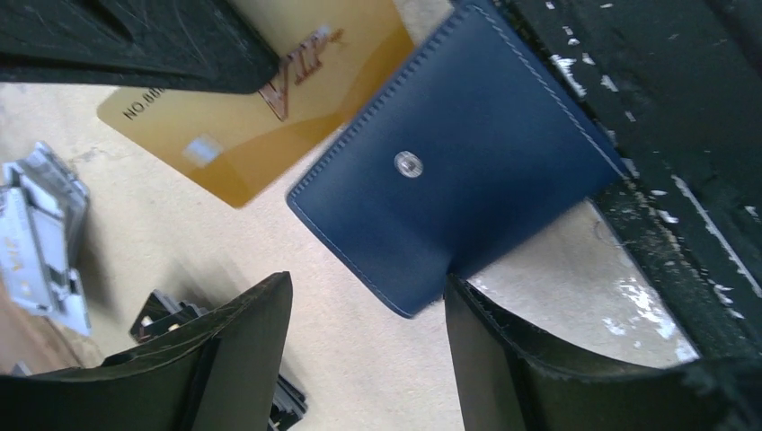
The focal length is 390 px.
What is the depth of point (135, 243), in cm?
26.1
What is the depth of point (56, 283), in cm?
26.8
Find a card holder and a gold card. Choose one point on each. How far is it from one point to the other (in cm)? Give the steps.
Card holder: at (472, 152), depth ≈ 12.9 cm
Gold card: at (231, 138), depth ≈ 12.2 cm
Gap in the image plane ≈ 7.8 cm
Depth gap = 12.9 - 12.2 = 0.7 cm
Straight-line distance = sqrt(gap in the image plane^2 + depth gap^2) = sqrt(7.8^2 + 0.7^2) = 7.8 cm
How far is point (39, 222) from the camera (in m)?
0.258
